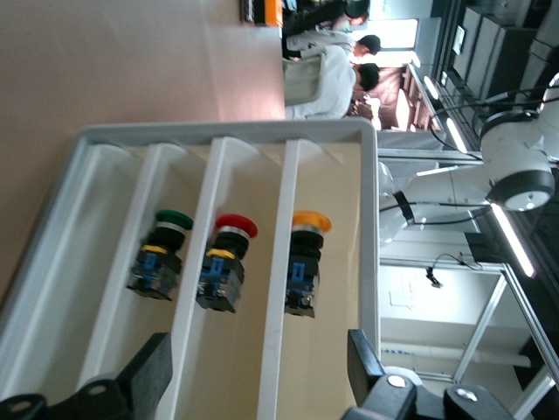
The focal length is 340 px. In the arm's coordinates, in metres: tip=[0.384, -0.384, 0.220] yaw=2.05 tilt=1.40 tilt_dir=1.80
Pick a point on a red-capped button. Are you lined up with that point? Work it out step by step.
Red-capped button: pixel (236, 220)
Spot straight below the gripper: left of the picture
Offset right in the picture ≈ 0.131 m
Offset up in the picture ≈ 0.013 m
Picture right, in the arm's axes = (cos(yaw), sin(yaw)) = (cos(2.05), sin(2.05)) = (-0.461, 0.887)
Picture up, in the arm's axes = (-sin(yaw), cos(yaw)) = (-0.887, -0.461)
Move = offset right × picture right + offset up × picture up = 0.131 × (-0.461, 0.887) + 0.013 × (-0.887, -0.461) = (-0.072, 0.110) m
New position = tip + move = (0.384, -0.384) + (-0.072, 0.110) = (0.312, -0.274) m
Distance to move = √((-0.072)² + 0.110²) = 0.131 m
Lined up (within 0.02 m)? 0.131 ≥ 0.02, so no
